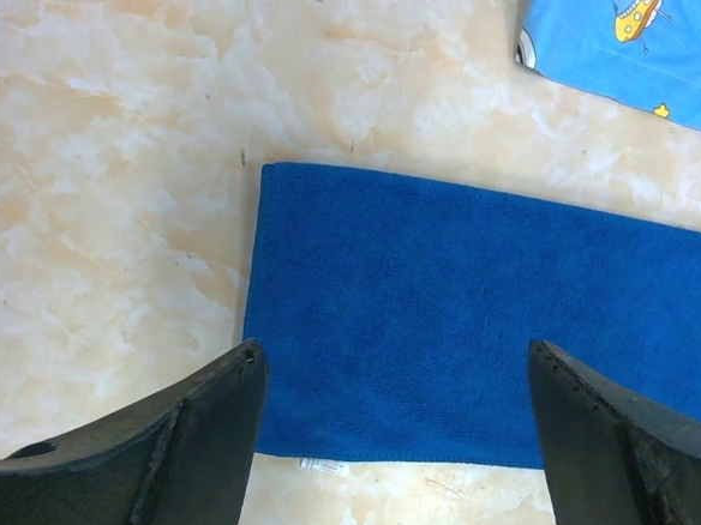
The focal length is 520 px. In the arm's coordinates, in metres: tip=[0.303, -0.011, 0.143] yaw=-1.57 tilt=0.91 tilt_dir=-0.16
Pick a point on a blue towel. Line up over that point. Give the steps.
Blue towel: pixel (665, 54)
Going straight down, the gripper lands at: (348, 329)
Gap right in the image: about 0.191 m
Gap up in the image: about 0.166 m
Image right, in the arm's axes = (cos(yaw), sin(yaw)) = (cos(-1.57), sin(-1.57)) = (0.001, -1.000)
Image up, in the arm's axes = (-sin(yaw), cos(yaw)) = (1.000, 0.001)
Move = gap right * image right + gap up * image up = 0.191 * (0.001, -1.000) + 0.166 * (1.000, 0.001) = (0.166, -0.191) m
Target = tip + move = (0.303, -0.011) + (0.166, -0.191) = (0.469, -0.202) m
Length of the move = sqrt(0.166^2 + (-0.191)^2) = 0.253 m
Lined up before the move (within 0.02 m)? 0.253 >= 0.02, so no
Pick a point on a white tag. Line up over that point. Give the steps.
White tag: pixel (311, 464)
Going straight down, the gripper lands at: (348, 329)
Gap right in the image: about -0.018 m
Gap up in the image: about -0.072 m
Image right, in the arm's axes = (cos(yaw), sin(yaw)) = (cos(-1.57), sin(-1.57)) = (0.001, -1.000)
Image up, in the arm's axes = (-sin(yaw), cos(yaw)) = (1.000, 0.001)
Move = gap right * image right + gap up * image up = -0.018 * (0.001, -1.000) + (-0.072) * (1.000, 0.001) = (-0.072, 0.018) m
Target = tip + move = (0.303, -0.011) + (-0.072, 0.018) = (0.231, 0.007) m
Length of the move = sqrt((-0.072)^2 + 0.018^2) = 0.074 m
Lined up before the move (within 0.02 m)? 0.074 >= 0.02, so no
